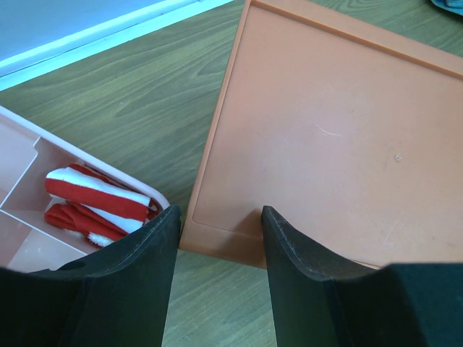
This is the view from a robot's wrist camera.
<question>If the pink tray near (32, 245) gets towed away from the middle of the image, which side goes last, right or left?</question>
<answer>right</answer>
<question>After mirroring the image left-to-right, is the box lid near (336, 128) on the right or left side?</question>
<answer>left</answer>
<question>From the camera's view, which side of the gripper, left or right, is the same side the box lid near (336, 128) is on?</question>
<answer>right</answer>
